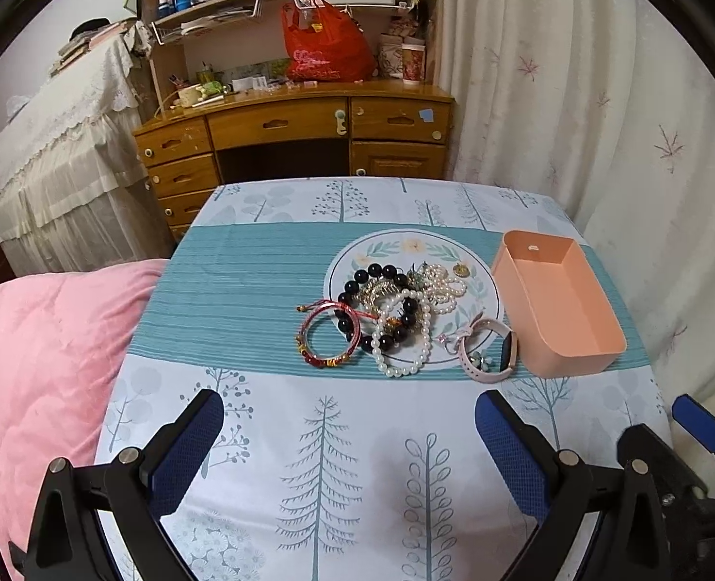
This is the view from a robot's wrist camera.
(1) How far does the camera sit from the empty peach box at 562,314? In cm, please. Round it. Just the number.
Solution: 30
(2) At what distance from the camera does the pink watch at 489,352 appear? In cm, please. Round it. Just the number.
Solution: 27
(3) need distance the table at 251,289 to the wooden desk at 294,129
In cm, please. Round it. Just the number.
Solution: 78
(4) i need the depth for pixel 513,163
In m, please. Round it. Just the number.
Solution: 0.63
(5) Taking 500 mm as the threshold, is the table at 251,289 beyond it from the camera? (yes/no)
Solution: no
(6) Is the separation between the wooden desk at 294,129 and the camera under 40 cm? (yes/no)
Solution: no
